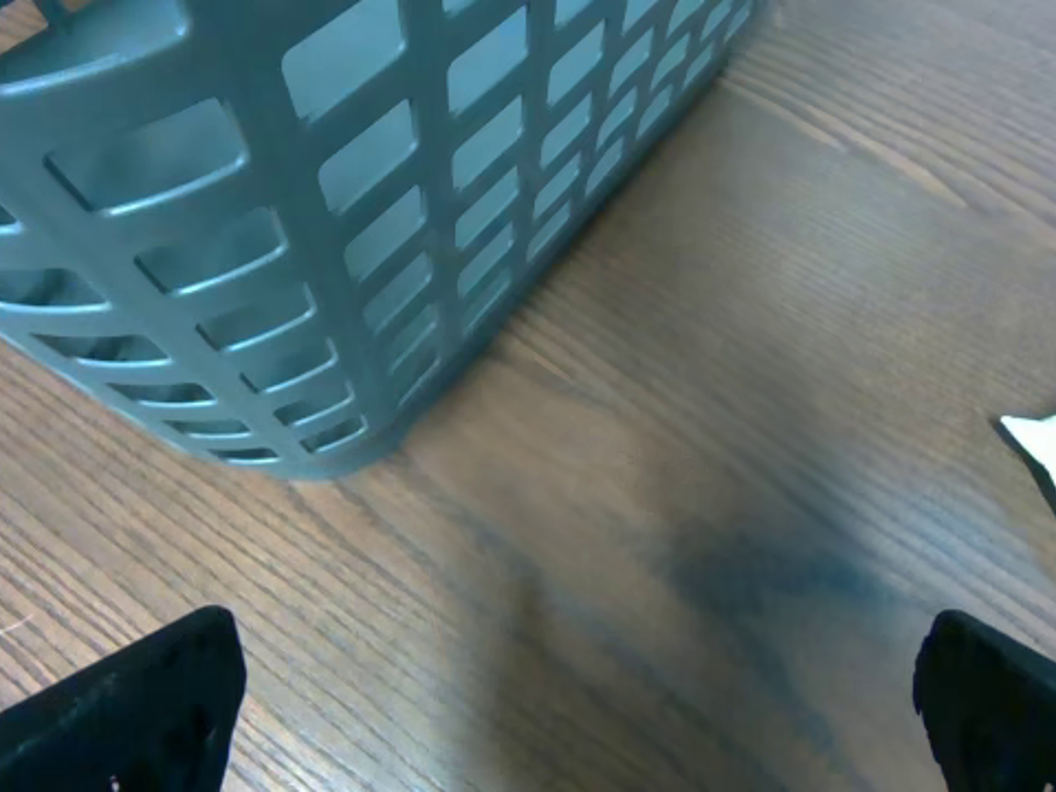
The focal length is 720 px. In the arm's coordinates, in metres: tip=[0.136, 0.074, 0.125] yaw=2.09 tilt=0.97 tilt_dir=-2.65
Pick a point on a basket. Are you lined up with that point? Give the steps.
Basket: at (245, 196)
Where the gripper would land if lowered straight down: (547, 733)
Gap right in the image: about -0.052 m
Gap up in the image: about 0.066 m
Image right, in the arm's axes = (cos(yaw), sin(yaw)) = (cos(2.09), sin(2.09)) = (-0.496, 0.868)
Image up, in the arm's axes = (-sin(yaw), cos(yaw)) = (-0.868, -0.496)
Move = gap right * image right + gap up * image up = -0.052 * (-0.496, 0.868) + 0.066 * (-0.868, -0.496) = (-0.031, -0.078) m
Goal = tip + move = (0.136, 0.074) + (-0.031, -0.078) = (0.105, -0.004) m
Length of the move = sqrt((-0.031)^2 + (-0.078)^2) = 0.084 m
Lined up (within 0.02 m)? 0.084 >= 0.02, so no
